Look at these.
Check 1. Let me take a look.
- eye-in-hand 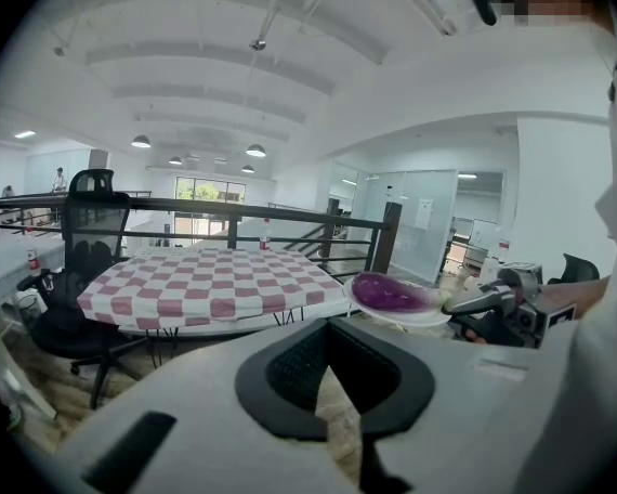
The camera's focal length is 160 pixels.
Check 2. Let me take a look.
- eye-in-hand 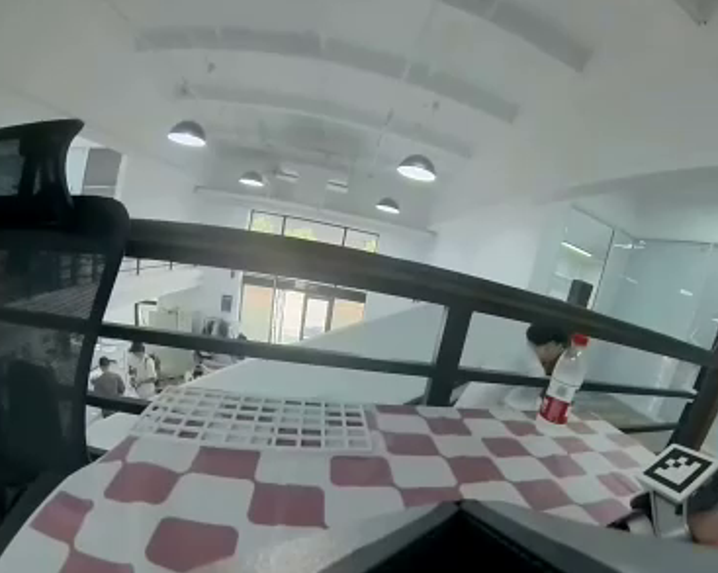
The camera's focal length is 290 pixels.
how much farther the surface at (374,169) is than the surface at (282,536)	18 feet
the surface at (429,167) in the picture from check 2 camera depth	13 feet
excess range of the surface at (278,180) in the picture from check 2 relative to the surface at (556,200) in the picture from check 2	10 feet
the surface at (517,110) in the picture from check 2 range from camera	12 feet
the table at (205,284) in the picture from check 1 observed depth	2 feet
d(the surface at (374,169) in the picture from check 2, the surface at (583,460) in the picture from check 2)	20 feet
